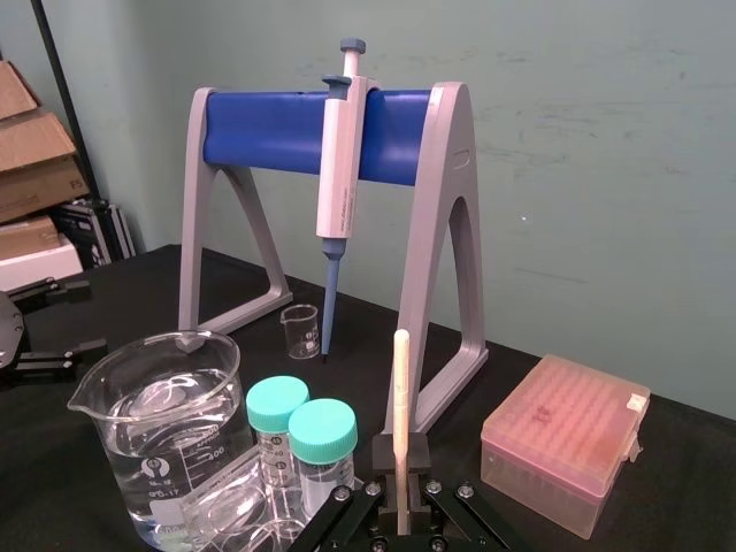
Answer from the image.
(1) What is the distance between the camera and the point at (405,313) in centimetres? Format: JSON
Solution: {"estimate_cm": 34.3}
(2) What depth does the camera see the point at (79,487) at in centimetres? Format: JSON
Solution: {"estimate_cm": 34.7}
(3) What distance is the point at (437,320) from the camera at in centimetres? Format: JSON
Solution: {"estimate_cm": 89.2}
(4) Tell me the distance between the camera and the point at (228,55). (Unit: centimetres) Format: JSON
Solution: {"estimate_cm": 100.4}
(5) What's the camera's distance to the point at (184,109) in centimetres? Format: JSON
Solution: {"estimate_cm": 118.0}
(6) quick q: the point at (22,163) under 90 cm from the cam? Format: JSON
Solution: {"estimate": false}
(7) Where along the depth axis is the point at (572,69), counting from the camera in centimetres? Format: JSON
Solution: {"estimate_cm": 60.5}
